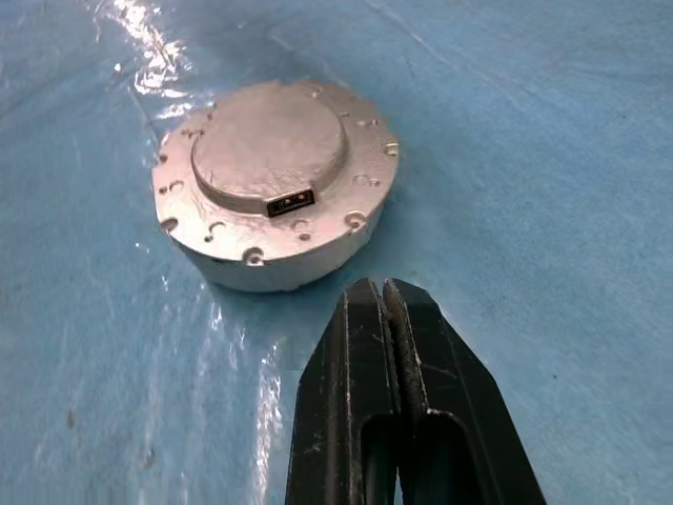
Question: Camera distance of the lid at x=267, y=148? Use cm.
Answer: 16.0cm or so.

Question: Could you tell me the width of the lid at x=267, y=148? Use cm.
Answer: I'd say 9.6cm.

